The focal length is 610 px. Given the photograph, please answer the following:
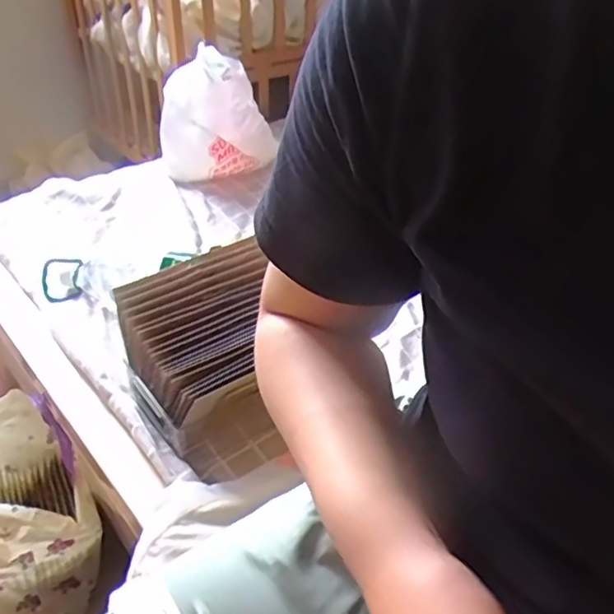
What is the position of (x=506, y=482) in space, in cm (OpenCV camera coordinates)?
(9.8, 8.6, 29.9)

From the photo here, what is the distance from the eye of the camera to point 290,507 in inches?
17.70

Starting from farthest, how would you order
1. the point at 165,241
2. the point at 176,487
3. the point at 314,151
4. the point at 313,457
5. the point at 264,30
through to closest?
the point at 264,30
the point at 165,241
the point at 176,487
the point at 313,457
the point at 314,151

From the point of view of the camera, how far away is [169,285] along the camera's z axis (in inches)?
25.55

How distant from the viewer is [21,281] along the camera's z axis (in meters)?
0.904

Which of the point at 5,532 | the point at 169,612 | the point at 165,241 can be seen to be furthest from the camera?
the point at 165,241

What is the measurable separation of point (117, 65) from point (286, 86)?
1.396 feet

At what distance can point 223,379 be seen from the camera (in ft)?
1.925

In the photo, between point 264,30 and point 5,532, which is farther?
point 264,30

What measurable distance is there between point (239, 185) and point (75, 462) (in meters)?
0.555

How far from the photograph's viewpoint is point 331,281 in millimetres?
367

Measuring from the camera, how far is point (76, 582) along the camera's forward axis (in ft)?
2.938

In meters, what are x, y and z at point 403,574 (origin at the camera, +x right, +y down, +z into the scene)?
(0.042, 0.116, 0.265)

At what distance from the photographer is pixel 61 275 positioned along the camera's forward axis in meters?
0.875

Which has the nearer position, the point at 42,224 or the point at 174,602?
the point at 174,602

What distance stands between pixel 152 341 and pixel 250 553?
25.0cm

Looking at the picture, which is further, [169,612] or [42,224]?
[42,224]

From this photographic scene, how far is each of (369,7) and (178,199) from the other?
0.958 metres

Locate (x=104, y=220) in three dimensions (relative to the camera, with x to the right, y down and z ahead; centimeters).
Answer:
(-34.5, -14.8, 104.4)

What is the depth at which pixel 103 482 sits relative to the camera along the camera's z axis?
895 mm

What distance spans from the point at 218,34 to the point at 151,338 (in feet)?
2.882

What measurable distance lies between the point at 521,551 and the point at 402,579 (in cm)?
7.3

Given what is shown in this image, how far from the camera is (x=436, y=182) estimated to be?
25.2 centimetres
